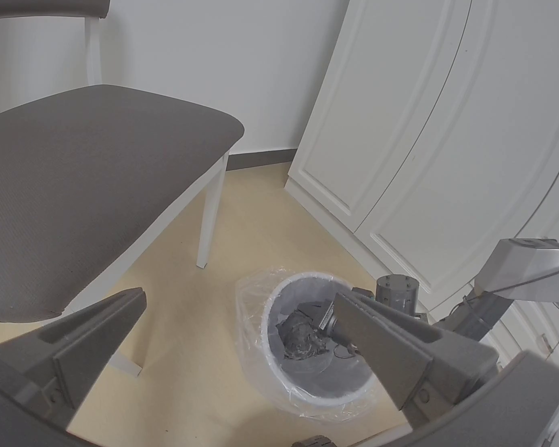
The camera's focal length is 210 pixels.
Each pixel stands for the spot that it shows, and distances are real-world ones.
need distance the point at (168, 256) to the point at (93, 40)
60.0 centimetres
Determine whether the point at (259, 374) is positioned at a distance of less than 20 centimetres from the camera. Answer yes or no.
no
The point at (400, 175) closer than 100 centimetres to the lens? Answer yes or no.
yes
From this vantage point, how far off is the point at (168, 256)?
56.5 centimetres
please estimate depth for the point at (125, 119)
20.1 centimetres
